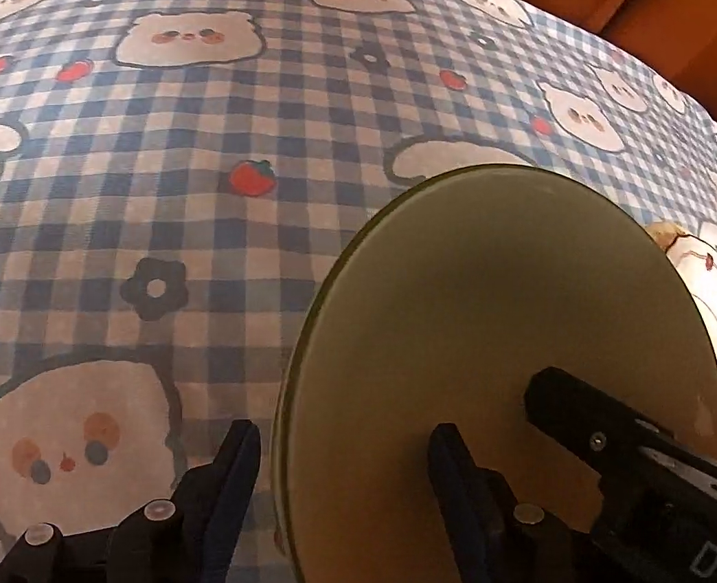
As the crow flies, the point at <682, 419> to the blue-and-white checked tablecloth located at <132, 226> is 22.3 cm.
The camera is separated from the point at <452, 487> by 9.0 cm.
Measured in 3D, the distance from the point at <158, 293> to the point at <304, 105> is 13.7 cm.
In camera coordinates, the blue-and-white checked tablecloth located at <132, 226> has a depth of 17.0 cm.
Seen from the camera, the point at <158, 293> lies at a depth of 16.2 cm.
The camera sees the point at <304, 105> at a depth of 22.8 cm.
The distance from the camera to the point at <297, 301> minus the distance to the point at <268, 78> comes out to -5.3 cm.
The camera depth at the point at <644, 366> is 10.8 cm.
